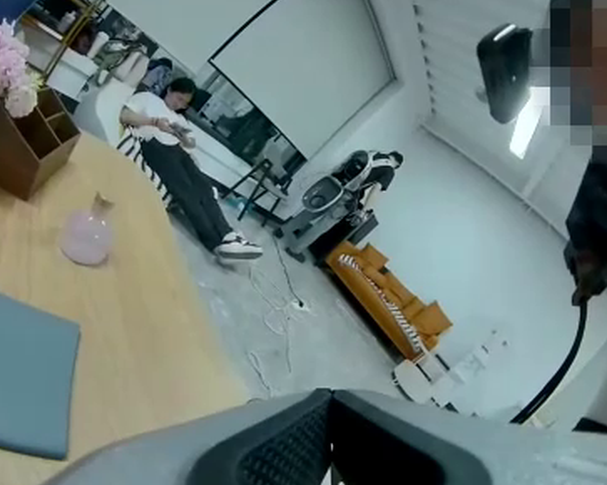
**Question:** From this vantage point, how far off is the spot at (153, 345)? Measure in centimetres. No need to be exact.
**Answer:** 30 cm

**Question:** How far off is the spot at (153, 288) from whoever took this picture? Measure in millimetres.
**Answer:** 389 mm

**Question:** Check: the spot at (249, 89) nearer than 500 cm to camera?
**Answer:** yep

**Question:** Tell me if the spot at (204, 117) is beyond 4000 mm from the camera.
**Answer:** nope

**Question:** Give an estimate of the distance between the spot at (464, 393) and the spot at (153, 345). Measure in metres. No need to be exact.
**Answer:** 3.59 m

